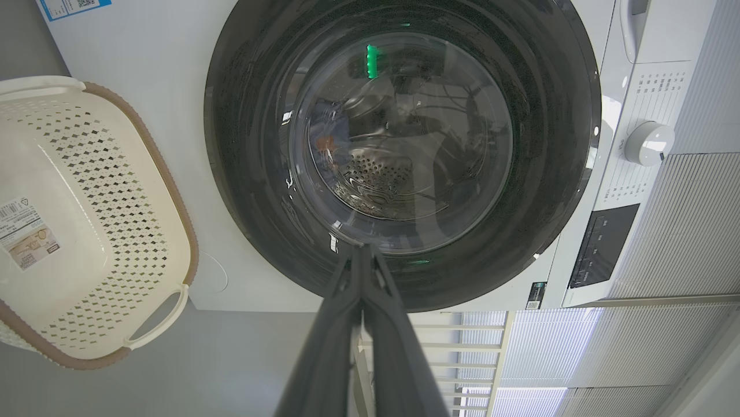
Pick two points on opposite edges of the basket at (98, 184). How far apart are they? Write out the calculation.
Actual span ≈ 30.0 cm
Edges: (98, 86), (98, 367)
Apparent span = 367 - 86 = 281 px
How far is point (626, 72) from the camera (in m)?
0.282
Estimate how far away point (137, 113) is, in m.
0.370
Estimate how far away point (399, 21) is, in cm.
29.2
